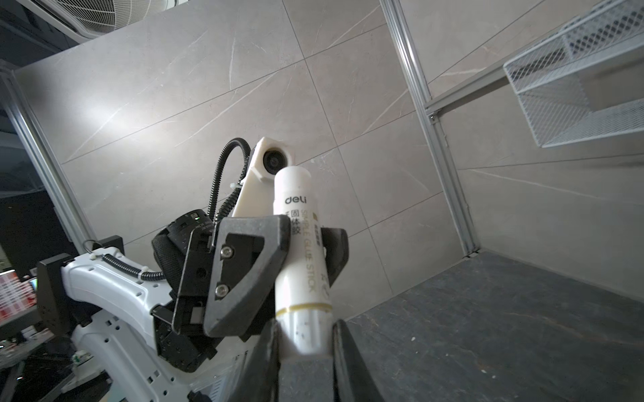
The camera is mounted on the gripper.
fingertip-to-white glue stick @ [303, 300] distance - 15 mm
